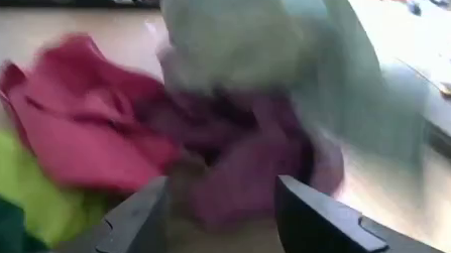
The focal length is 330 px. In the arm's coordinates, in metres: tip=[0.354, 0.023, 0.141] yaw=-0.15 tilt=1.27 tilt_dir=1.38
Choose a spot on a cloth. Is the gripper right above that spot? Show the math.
Cloth: at (69, 102)
Spot straight below the gripper: below the picture
Gap right in the picture: about -0.104 m
Gap up in the picture: about 0.150 m
Picture right, in the arm's axes = (cos(yaw), sin(yaw)) = (cos(-0.15), sin(-0.15)) = (0.989, -0.149)
Picture up, in the arm's axes = (-sin(yaw), cos(yaw)) = (0.149, 0.989)
Move = gap right * picture right + gap up * picture up = -0.104 * (0.989, -0.149) + 0.150 * (0.149, 0.989) = (-0.081, 0.164) m
Target = tip + move = (0.354, 0.023) + (-0.081, 0.164) = (0.273, 0.187) m
Length of the move = sqrt((-0.081)^2 + 0.164^2) = 0.183 m
Lined up (within 0.02 m)? 0.183 >= 0.02, so no
